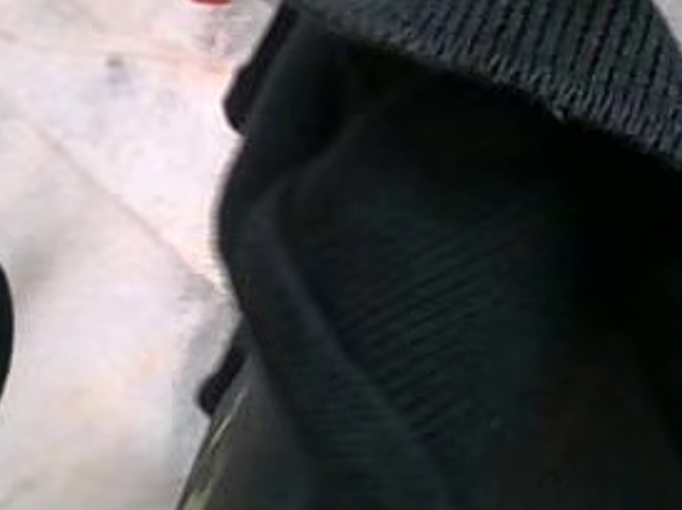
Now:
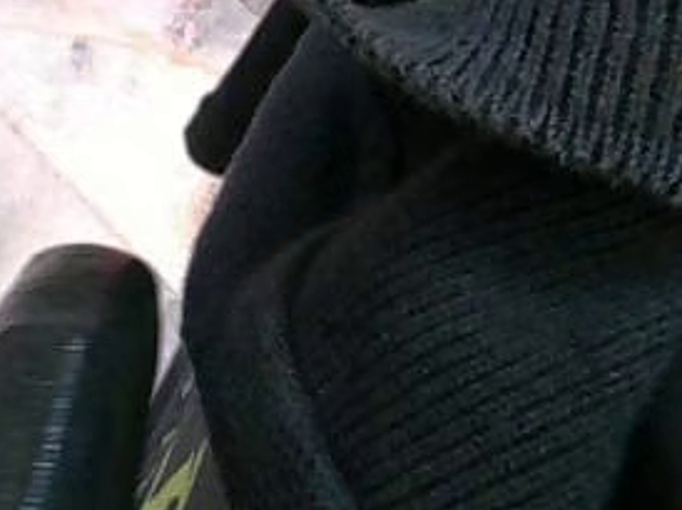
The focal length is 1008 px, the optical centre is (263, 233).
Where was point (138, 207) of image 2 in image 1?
[182, 214]
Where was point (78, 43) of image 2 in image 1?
[113, 60]
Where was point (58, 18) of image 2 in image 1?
[92, 37]
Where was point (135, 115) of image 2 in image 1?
[173, 126]
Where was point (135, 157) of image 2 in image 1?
[176, 167]
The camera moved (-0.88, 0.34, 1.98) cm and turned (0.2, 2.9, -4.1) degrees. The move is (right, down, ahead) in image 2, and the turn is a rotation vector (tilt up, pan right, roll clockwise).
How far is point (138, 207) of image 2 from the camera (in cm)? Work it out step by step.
Same point in image 1: (182, 214)
Lens distortion: small
With the camera's turn undone = (182, 214) rotated by (-0.2, -2.9, 4.1) degrees = (132, 210)
Parallax in x = 132 − 138 = -6 px, too small to triangulate
Depth ≈ 97.3 cm
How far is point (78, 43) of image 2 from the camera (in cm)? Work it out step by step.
Same point in image 1: (113, 60)
Lens distortion: small
With the camera's turn undone = (113, 60) rotated by (-0.2, -2.9, 4.1) degrees = (73, 50)
Parallax in y = 50 − 43 = 7 px, too small to triangulate
Depth ≈ 105.7 cm
